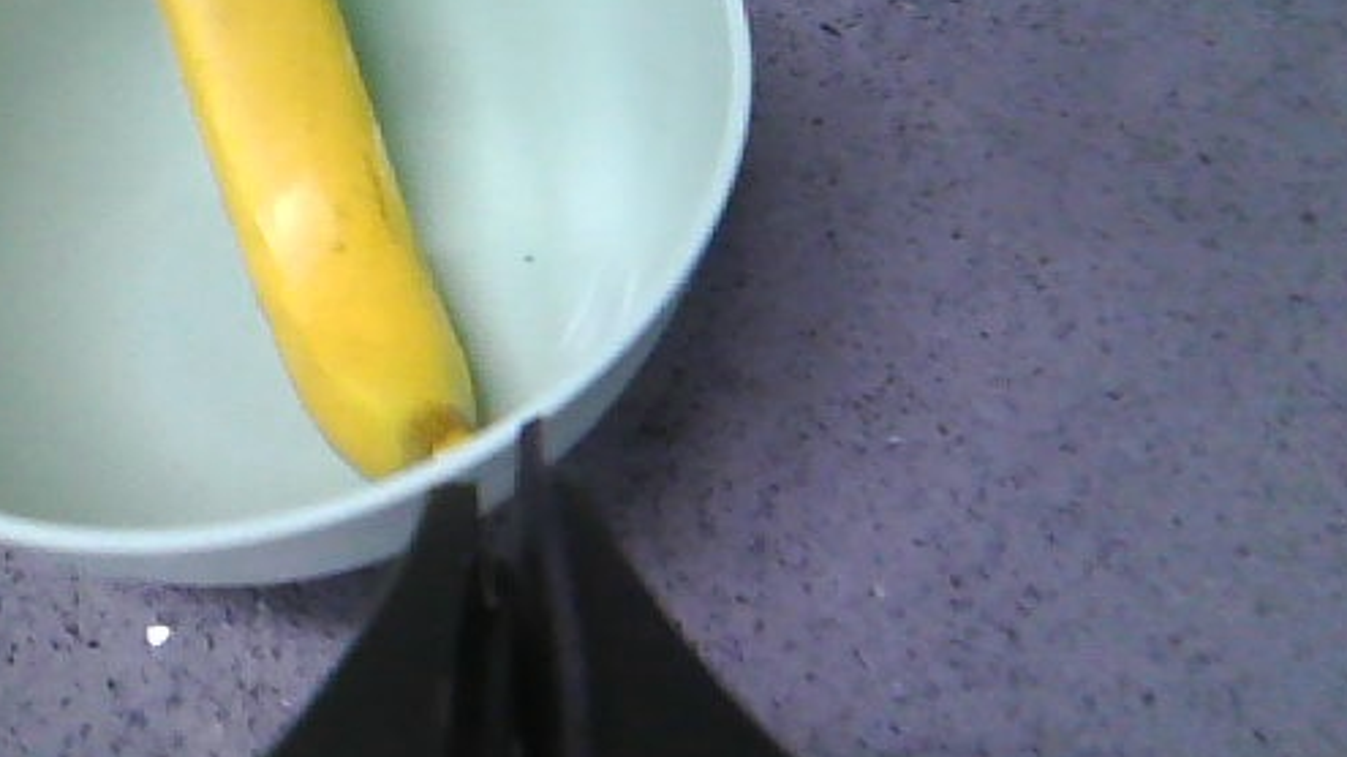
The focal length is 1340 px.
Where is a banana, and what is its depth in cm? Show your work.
Position in the image: (349, 300)
Opposite edges: (190, 96), (349, 40)
Apparent size = √((349 - 190)² + (96 - 40)²) = 169 px
Actual size ≈ 3.8 cm
Depth = focal length × actual size / apparent size = 1340 × 3.8 / 169 = 30.1 cm
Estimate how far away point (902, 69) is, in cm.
36.9
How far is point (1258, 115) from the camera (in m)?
0.349
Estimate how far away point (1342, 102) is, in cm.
34.9
